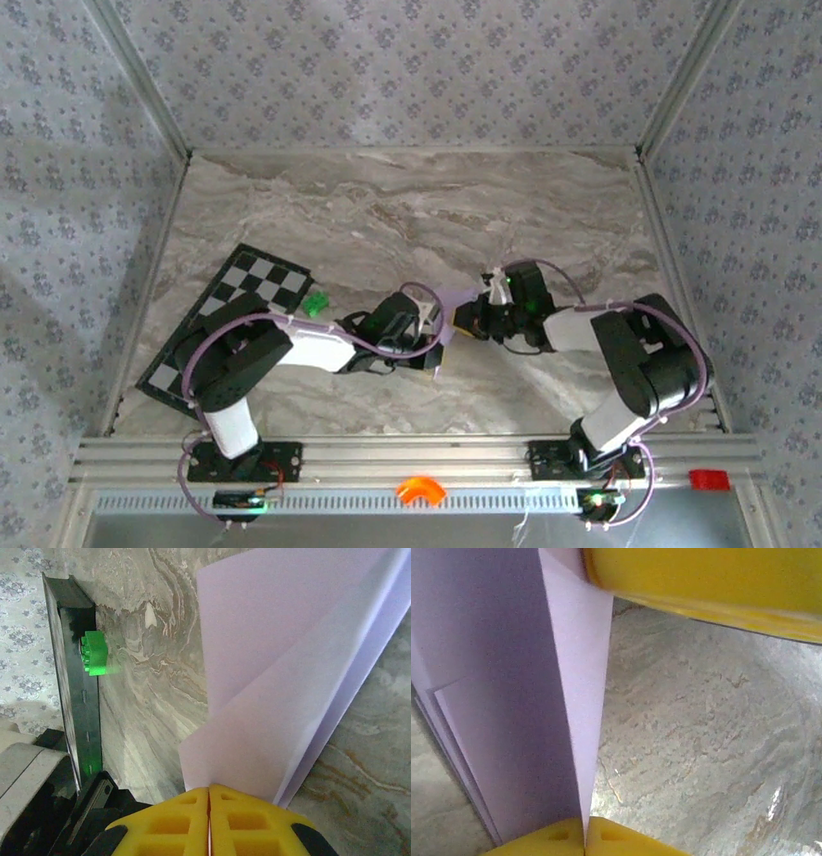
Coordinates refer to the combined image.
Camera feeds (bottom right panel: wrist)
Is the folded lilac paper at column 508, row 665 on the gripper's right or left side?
left

